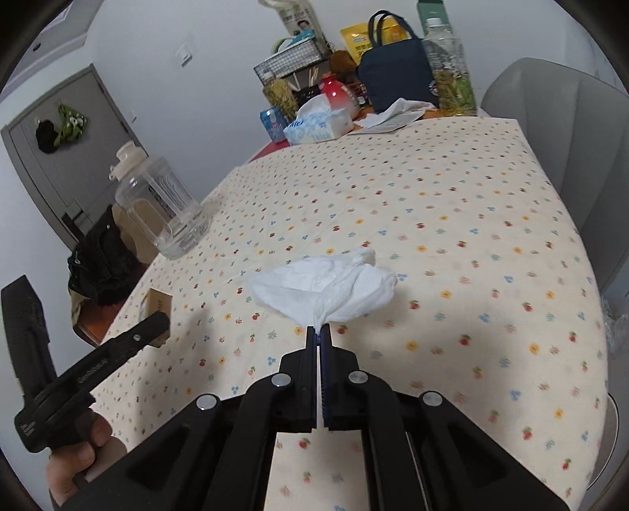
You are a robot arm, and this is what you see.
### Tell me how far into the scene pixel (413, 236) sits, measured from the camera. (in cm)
I'd estimate 20.7 centimeters.

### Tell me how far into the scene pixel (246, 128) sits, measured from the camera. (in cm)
I'd estimate 99.3 centimeters.

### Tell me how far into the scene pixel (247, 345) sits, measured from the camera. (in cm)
I'd estimate 20.0 centimeters.

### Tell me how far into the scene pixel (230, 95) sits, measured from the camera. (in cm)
I'd estimate 86.4 centimeters.

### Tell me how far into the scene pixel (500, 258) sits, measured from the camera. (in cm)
I'd estimate 15.4 centimeters.

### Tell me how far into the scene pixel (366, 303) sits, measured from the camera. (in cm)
I'd estimate 13.2 centimeters.

